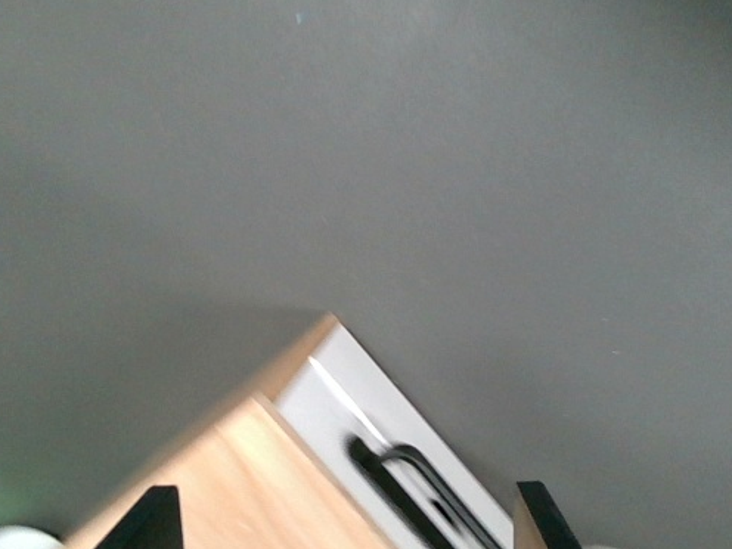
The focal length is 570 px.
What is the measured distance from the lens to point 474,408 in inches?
20.61

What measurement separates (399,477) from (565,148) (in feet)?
0.975

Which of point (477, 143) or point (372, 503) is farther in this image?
point (477, 143)

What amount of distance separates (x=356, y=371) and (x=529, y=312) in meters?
0.163

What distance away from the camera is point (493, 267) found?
1.639 feet

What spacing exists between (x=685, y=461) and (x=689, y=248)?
196 millimetres

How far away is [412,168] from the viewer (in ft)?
1.628

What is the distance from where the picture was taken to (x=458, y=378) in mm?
521

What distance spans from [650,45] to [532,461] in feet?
1.216

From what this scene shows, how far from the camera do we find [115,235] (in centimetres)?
54.8

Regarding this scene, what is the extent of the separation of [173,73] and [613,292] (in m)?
0.428

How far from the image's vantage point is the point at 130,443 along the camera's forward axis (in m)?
0.586

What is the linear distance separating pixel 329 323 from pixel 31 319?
30.9 centimetres

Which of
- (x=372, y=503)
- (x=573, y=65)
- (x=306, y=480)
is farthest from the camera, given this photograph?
(x=573, y=65)

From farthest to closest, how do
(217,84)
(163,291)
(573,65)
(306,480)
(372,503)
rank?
(163,291), (217,84), (573,65), (372,503), (306,480)

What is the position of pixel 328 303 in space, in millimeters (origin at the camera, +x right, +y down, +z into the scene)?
(-34, 27, 528)

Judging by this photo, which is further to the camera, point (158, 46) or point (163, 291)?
point (163, 291)

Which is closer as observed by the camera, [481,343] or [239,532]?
[239,532]

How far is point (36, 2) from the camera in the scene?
0.521m

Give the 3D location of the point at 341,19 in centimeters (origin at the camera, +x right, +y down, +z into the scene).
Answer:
(-2.0, -21.0, 48.4)

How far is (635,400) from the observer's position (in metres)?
0.500

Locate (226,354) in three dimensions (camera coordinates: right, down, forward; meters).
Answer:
(-0.134, 0.078, 0.552)

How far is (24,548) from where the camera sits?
606mm
